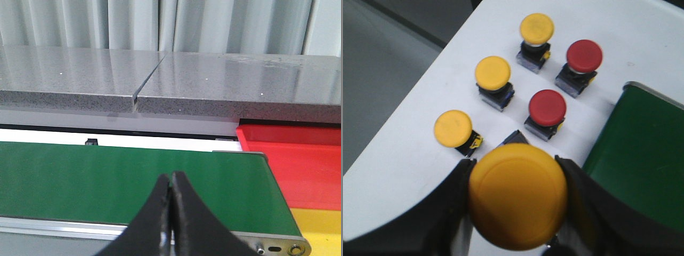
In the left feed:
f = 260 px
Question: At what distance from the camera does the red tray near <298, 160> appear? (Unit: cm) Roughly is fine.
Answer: 51

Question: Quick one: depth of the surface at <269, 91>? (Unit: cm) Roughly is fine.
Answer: 58

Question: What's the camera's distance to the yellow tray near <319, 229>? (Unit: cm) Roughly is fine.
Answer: 34

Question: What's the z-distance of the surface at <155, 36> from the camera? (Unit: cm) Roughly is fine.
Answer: 109

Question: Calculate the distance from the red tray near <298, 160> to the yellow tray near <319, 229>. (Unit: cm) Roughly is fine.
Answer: 19

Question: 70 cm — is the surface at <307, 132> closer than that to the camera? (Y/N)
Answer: Y

